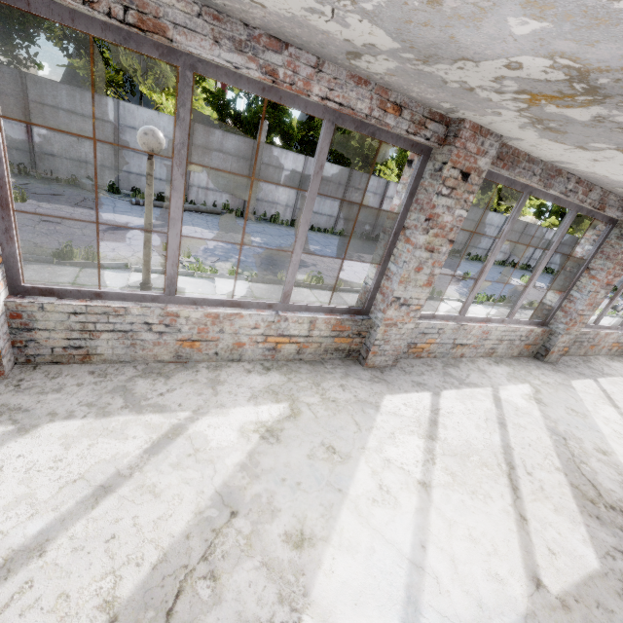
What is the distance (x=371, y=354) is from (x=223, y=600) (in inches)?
123

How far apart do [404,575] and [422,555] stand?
0.82 feet

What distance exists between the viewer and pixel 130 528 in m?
2.07

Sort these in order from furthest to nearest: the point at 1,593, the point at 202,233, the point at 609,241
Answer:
the point at 202,233
the point at 609,241
the point at 1,593

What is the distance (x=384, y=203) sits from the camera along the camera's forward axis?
20.3m

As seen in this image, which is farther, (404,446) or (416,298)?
(416,298)

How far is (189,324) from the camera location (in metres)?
3.41

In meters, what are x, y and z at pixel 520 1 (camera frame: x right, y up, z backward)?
(0.84, 1.25, -1.25)

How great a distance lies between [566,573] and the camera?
2.57m

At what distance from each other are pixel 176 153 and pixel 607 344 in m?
10.1

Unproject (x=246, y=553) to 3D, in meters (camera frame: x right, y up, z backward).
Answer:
(-0.44, -1.64, -2.11)

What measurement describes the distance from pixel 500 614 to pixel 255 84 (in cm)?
447

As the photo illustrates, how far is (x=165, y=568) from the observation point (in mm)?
1934

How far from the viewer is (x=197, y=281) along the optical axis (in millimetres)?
8359

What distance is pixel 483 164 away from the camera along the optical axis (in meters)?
3.52

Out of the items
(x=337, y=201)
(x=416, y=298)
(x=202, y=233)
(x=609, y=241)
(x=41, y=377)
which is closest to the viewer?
(x=41, y=377)

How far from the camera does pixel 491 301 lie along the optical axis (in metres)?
14.3

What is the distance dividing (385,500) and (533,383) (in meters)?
4.34

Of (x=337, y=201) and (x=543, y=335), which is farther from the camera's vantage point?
(x=337, y=201)

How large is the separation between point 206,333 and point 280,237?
12173mm

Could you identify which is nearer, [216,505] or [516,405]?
[216,505]

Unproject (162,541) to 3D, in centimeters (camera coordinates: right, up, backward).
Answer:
(-98, -151, -205)

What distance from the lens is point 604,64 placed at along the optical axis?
1.52m
